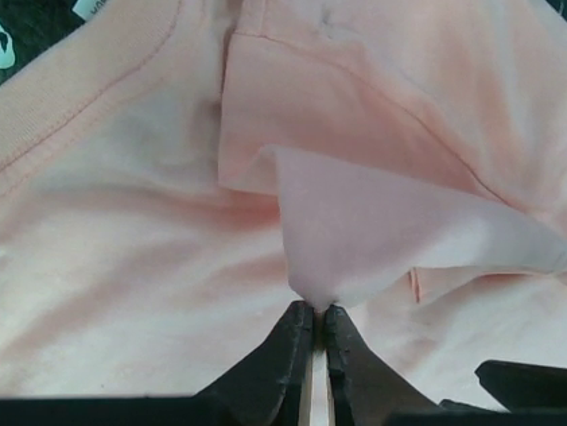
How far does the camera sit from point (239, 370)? 9.4cm
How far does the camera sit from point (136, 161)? 19.9cm
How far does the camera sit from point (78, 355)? 21.0cm
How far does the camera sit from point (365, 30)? 20.9cm
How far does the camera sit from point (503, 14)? 22.1cm
